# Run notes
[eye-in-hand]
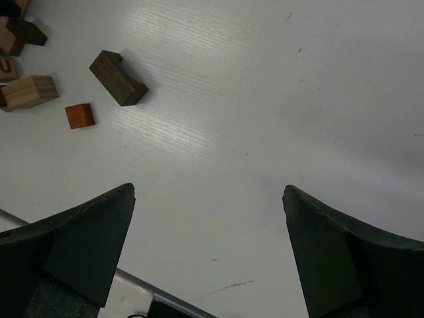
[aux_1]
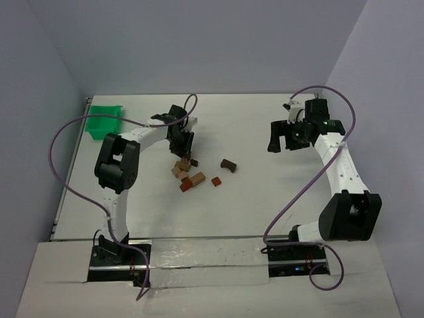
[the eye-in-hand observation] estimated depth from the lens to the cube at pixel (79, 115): 33.7 centimeters
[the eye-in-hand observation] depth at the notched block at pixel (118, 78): 29.5 centimeters
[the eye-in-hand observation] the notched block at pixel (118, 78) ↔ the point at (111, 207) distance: 21.9 centimeters
